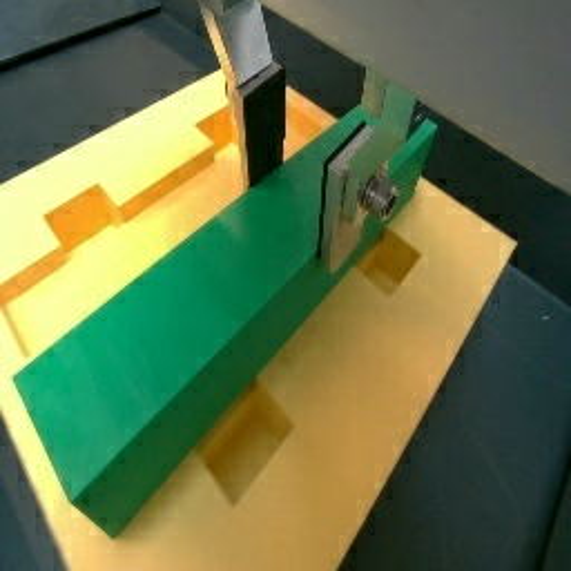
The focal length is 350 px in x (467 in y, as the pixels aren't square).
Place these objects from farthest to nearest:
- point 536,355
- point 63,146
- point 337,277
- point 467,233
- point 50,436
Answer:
1. point 63,146
2. point 536,355
3. point 467,233
4. point 337,277
5. point 50,436

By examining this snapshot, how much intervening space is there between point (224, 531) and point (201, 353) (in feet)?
0.161

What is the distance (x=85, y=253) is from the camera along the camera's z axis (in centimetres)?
19.1

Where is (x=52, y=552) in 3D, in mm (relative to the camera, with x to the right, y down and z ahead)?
(-105, 93, 159)

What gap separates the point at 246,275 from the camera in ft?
0.410

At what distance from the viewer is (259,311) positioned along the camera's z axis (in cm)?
11.9

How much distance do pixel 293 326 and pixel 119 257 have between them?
0.338 feet

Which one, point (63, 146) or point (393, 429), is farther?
point (63, 146)

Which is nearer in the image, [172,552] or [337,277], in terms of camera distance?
[172,552]

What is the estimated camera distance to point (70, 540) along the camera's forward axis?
115 millimetres

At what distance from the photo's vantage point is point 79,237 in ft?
0.689

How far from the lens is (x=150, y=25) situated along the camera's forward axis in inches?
17.21

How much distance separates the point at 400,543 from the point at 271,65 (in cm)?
17.2

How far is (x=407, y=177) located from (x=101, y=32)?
41.4cm

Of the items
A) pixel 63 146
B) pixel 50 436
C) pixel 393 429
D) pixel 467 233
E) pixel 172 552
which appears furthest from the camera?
pixel 63 146

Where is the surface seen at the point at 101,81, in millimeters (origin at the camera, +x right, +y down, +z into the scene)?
(-188, -162, 365)

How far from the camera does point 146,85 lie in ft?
1.196

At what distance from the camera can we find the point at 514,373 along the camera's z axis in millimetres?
216

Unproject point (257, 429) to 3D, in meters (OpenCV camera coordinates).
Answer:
(-0.010, 0.051, 0.164)

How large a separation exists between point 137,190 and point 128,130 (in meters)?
0.050

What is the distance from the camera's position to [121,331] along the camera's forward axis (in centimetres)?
11.0

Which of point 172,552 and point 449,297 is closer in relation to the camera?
point 172,552

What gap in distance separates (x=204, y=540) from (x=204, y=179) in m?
0.161
